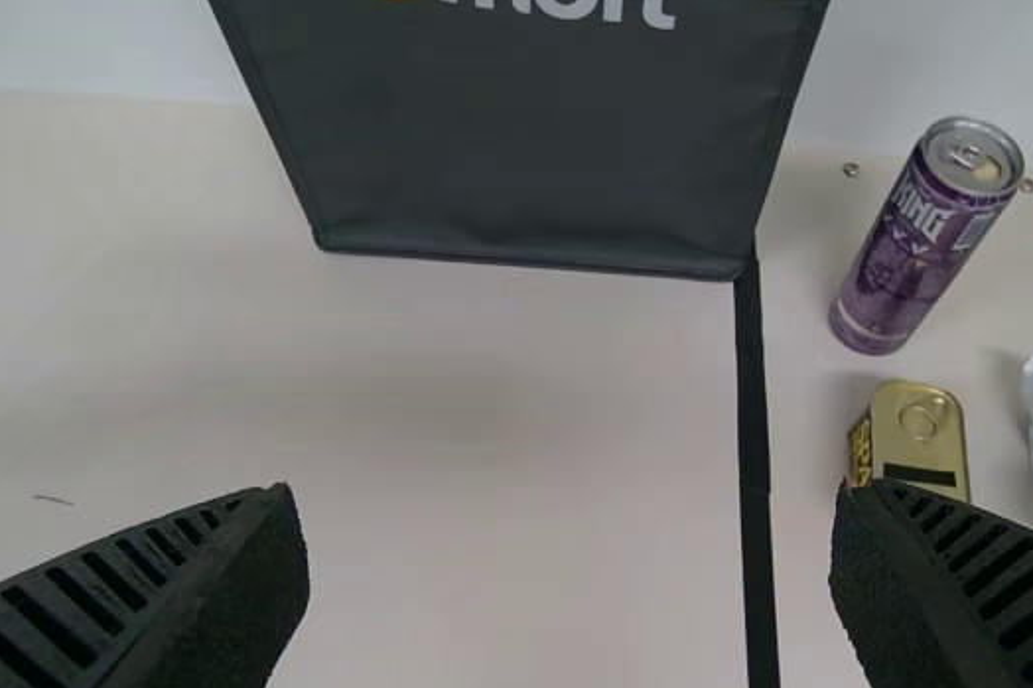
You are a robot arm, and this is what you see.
What would you say the width of the purple can is?
A) 3 cm B) 2 cm C) 10 cm D) 6 cm
Answer:
D
Estimate how far from the lens the purple can is.
A) 14 cm B) 43 cm C) 25 cm
Answer:
B
length the purple can please
A) 35 cm B) 16 cm
Answer:
B
Q: distance between the purple can seen at (913, 249) and the yellow-and-black tin seen at (913, 438)?
A) 36 cm B) 11 cm C) 16 cm D) 24 cm
Answer:
B
